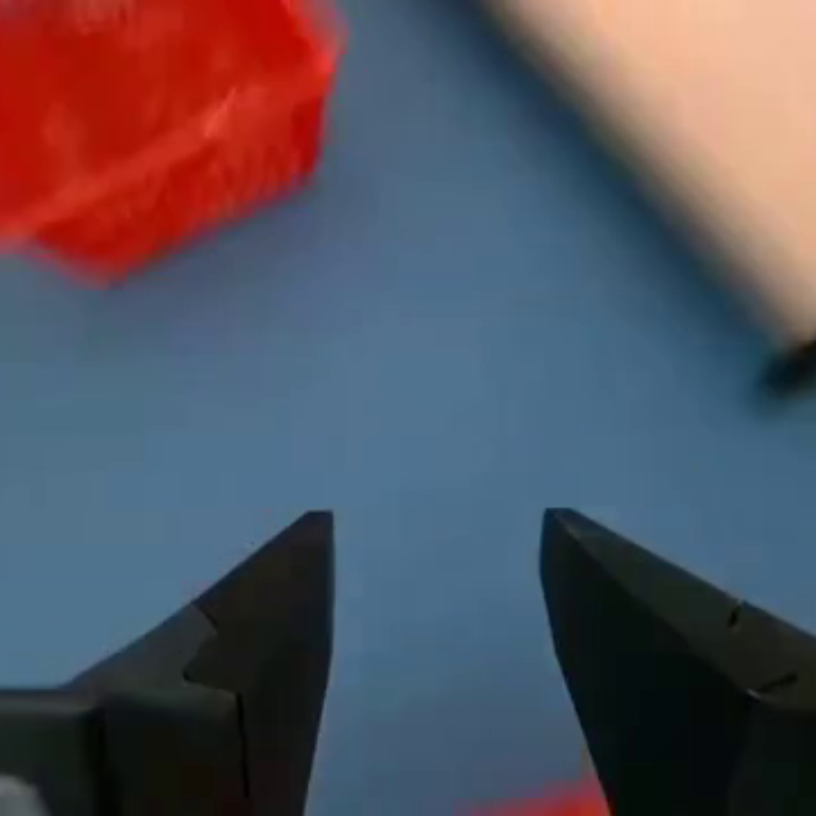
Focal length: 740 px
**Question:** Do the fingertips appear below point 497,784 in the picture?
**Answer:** No.

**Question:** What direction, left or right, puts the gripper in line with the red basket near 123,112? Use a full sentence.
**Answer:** Aligning the TCP with the red basket near 123,112 requires a shift to the left.

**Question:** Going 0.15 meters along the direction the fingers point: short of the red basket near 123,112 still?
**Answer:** Yes

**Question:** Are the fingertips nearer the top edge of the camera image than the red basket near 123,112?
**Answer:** No.

